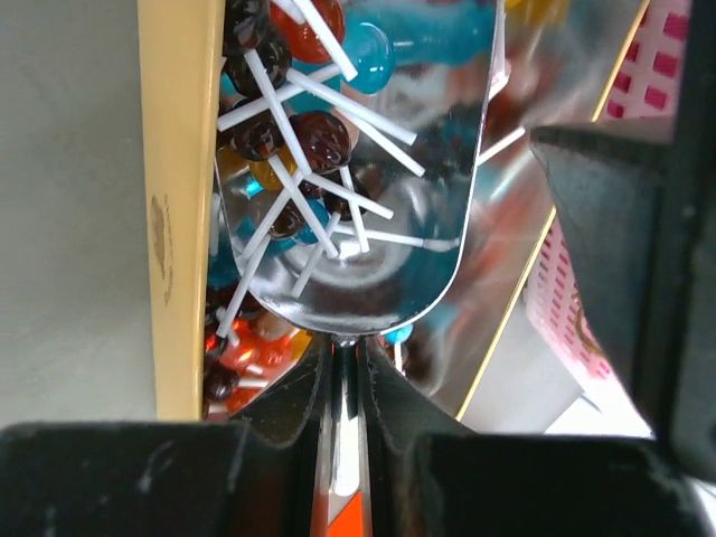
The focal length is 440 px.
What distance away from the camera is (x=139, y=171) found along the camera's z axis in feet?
0.37

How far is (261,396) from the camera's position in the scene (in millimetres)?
85

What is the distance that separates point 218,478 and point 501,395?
0.43 m

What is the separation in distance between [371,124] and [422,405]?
0.218 feet

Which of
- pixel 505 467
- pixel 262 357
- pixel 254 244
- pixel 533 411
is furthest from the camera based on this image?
pixel 533 411

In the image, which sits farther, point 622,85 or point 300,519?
point 622,85

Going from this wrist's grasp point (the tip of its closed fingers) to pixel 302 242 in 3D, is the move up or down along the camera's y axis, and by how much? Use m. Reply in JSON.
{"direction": "up", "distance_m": 0.028}

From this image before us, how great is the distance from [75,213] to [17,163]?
1.6 centimetres

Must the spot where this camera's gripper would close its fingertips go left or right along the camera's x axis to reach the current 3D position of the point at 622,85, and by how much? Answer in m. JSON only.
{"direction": "right", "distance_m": 0.090}

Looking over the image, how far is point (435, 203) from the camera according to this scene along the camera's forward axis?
117 millimetres

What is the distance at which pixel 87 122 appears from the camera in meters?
0.10

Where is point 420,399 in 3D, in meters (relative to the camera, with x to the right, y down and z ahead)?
(0.012, 0.024, 0.084)

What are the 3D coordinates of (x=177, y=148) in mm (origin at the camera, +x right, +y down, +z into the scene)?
(-34, -23, 82)

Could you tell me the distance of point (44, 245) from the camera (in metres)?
0.11

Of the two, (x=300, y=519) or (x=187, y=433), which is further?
(x=300, y=519)

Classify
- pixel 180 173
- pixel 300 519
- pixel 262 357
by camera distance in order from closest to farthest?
pixel 300 519 → pixel 180 173 → pixel 262 357

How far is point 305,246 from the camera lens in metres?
0.12

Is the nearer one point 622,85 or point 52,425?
point 52,425

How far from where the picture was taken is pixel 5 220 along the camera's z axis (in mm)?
101

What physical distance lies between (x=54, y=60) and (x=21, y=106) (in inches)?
0.47

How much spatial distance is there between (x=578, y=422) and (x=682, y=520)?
29.21 inches

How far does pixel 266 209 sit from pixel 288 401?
0.05m

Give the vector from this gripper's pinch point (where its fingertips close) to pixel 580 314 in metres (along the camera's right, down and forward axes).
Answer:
(0.126, 0.003, 0.090)

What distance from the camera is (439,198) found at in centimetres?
11.7

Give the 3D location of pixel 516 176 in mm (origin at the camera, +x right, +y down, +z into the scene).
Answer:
(54, -33, 149)

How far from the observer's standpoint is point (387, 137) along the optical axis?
111mm

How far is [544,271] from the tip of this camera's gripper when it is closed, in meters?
0.16
